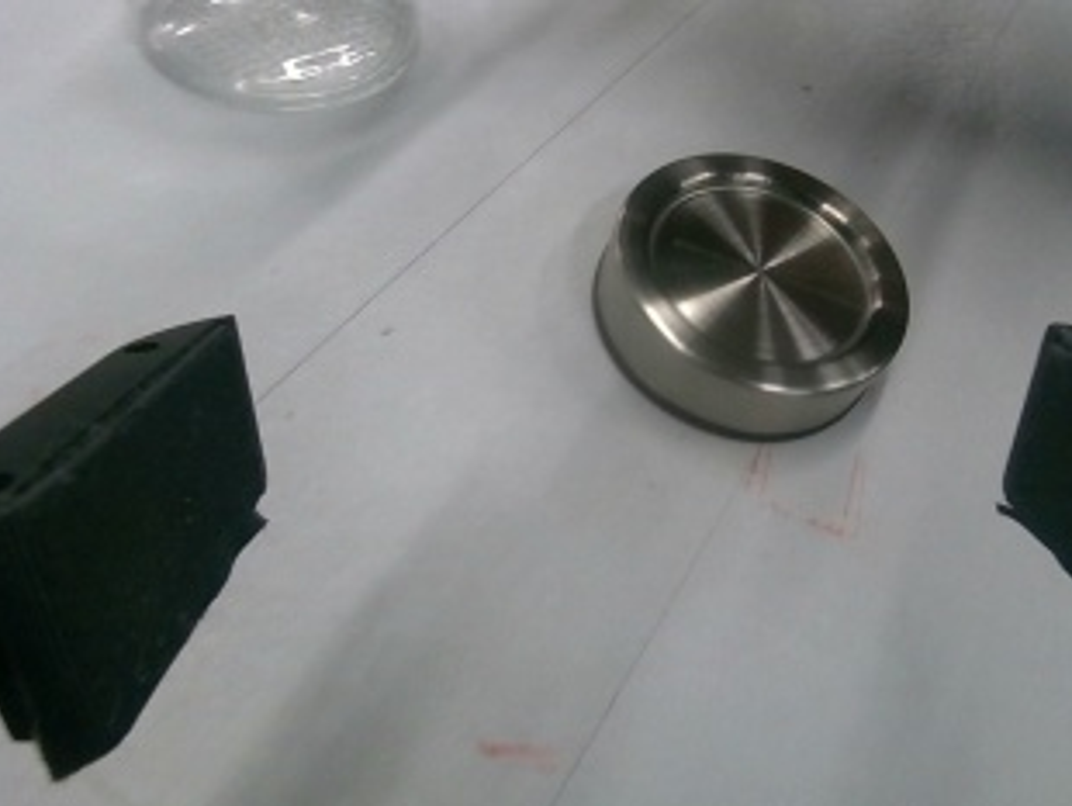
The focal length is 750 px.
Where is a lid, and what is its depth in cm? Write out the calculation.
Pixel: (755, 292)
Edges: (614, 235), (890, 362)
Size in pixels = √((890 - 614)² + (362 - 235)²) = 304 px
Actual size ≈ 6.9 cm
Distance from the camera = focal length × actual size / size in pixels = 750 × 6.9 / 304 = 17.0 cm
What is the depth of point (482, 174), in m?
0.20
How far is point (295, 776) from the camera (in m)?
0.12
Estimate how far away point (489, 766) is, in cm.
12.9
